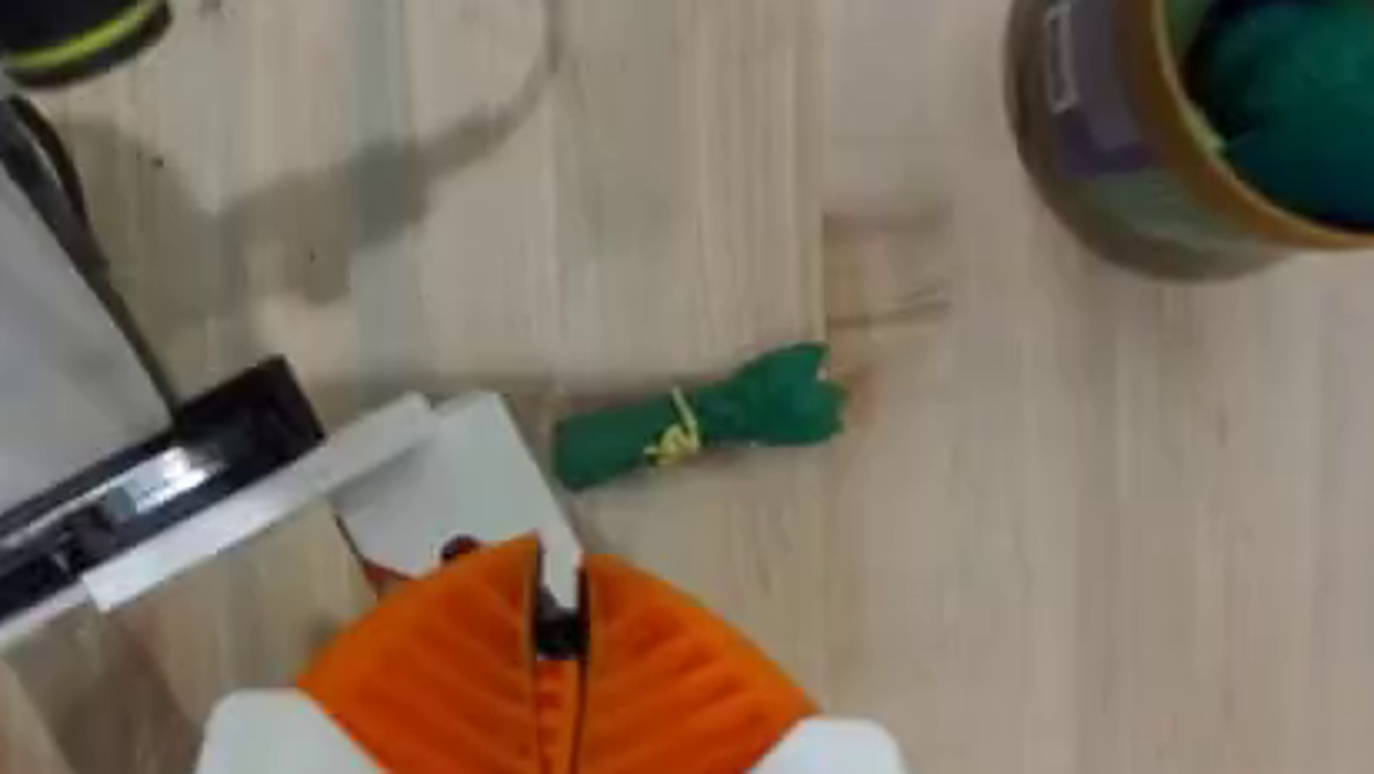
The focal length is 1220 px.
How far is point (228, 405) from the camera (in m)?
0.223
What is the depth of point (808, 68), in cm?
41.7
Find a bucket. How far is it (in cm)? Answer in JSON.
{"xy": [1248, 118], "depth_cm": 38.0}
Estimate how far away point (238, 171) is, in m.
0.403
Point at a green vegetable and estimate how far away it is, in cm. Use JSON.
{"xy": [705, 418], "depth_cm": 40.8}
